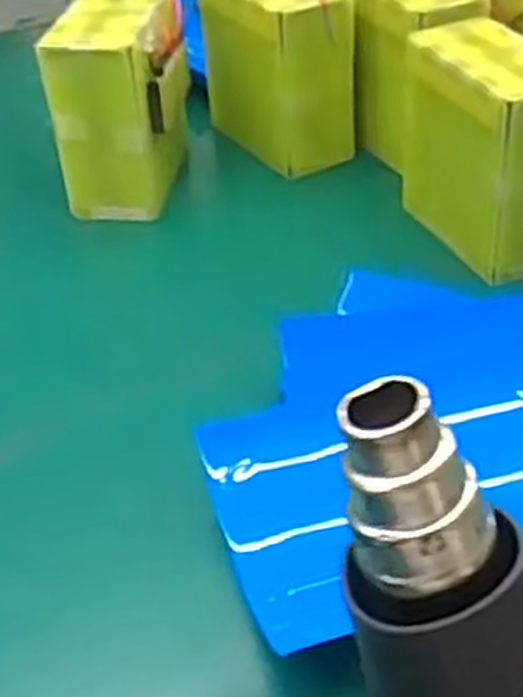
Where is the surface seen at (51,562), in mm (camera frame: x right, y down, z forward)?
(-123, 125, 600)

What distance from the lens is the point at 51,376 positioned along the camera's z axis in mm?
718

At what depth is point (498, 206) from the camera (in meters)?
0.730

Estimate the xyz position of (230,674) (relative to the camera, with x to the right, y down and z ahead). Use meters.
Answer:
(-0.017, 0.171, 0.525)

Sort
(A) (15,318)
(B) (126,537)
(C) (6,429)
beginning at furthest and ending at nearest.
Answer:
(A) (15,318)
(C) (6,429)
(B) (126,537)

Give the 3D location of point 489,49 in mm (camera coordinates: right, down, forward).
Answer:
(160, -209, 732)

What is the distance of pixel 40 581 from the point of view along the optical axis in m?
0.590

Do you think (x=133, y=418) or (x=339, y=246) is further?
(x=339, y=246)

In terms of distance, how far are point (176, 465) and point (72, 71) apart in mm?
328

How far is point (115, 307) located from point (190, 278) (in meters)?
0.074

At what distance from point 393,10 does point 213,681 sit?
558mm

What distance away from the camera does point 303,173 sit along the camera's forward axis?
909mm

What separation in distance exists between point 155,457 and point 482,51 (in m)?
0.363

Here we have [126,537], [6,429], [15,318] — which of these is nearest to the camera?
[126,537]

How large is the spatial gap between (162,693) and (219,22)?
59.3 centimetres

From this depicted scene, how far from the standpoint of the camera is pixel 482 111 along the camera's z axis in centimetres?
70.2

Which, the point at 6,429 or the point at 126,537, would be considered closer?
the point at 126,537

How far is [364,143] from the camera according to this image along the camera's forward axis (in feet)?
3.050

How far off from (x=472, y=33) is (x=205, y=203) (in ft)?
0.895

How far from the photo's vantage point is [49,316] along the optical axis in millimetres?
788

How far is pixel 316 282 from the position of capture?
0.813 meters

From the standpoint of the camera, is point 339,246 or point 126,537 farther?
point 339,246

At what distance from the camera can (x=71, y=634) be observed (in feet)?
1.849
